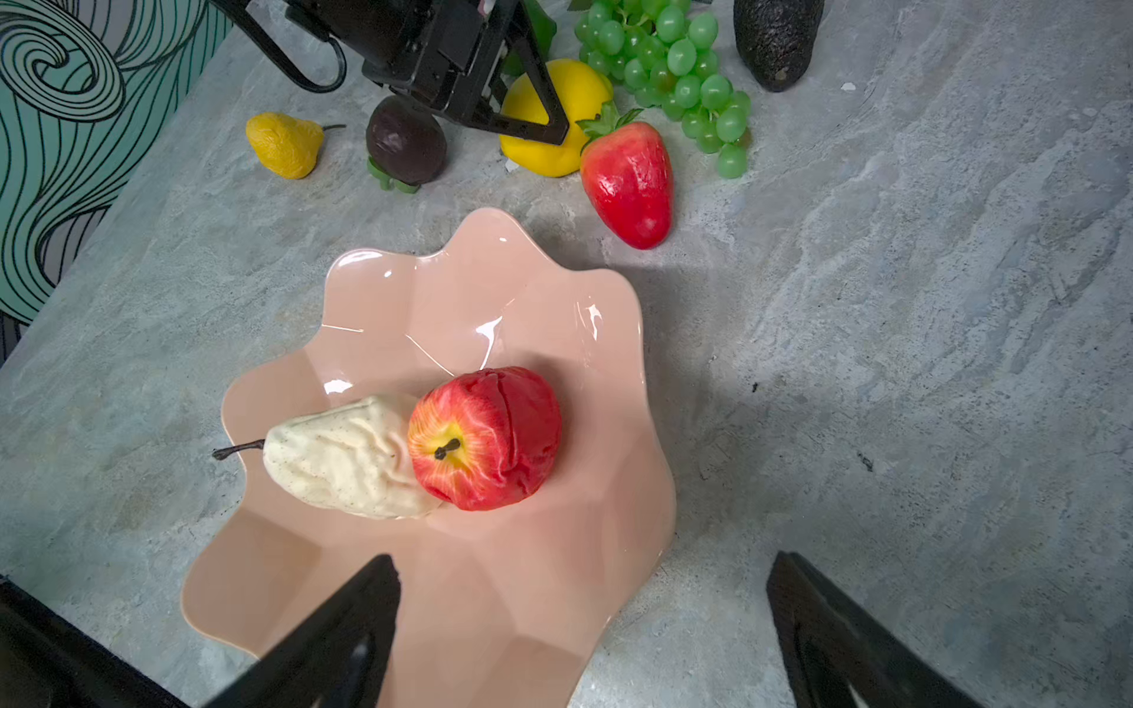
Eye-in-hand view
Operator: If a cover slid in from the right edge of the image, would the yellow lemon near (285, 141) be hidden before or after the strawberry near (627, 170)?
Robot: after
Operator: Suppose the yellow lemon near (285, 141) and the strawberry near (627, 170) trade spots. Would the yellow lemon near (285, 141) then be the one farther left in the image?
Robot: no
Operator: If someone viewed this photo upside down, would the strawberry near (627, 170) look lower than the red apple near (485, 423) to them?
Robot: yes
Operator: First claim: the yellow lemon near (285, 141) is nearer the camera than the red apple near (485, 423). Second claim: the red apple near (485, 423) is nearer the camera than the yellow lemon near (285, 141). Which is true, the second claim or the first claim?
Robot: the second claim
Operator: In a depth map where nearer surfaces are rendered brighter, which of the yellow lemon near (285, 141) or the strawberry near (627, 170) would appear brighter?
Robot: the strawberry
